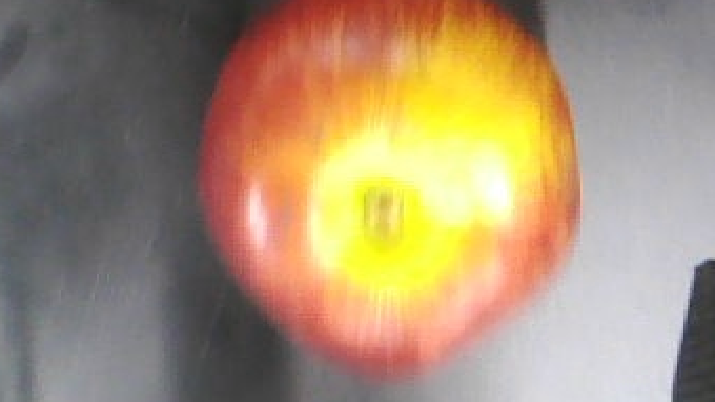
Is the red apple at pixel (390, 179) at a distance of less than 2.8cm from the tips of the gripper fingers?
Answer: nope
